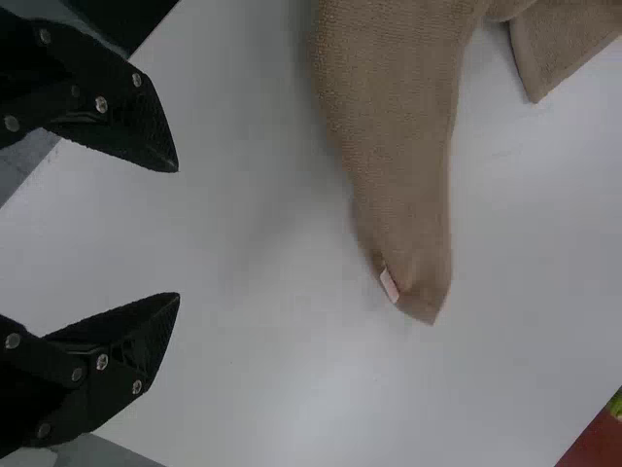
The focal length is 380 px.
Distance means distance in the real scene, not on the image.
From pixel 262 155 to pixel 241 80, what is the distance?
5.2 cm

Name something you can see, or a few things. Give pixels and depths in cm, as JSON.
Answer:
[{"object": "small label", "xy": [389, 284], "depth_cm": 32.2}]

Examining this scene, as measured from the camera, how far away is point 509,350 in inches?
15.06

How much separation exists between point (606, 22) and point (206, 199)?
0.363 metres

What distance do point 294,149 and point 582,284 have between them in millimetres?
331

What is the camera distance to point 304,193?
11.37 inches

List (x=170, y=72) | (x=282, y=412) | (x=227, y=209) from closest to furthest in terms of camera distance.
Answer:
(x=170, y=72)
(x=227, y=209)
(x=282, y=412)

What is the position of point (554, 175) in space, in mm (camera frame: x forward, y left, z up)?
(348, -219, 51)

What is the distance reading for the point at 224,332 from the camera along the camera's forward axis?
29.4 centimetres

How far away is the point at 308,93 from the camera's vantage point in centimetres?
27.1

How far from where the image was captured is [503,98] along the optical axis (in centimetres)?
31.4

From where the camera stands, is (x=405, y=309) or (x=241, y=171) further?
(x=405, y=309)

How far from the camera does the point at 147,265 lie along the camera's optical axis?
0.874 ft

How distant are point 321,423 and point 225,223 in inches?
7.77

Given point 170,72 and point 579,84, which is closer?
point 170,72

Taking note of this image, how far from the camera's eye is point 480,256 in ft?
1.129

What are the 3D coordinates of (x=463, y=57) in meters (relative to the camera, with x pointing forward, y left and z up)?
(0.294, -0.114, 0.134)

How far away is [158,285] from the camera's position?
273mm
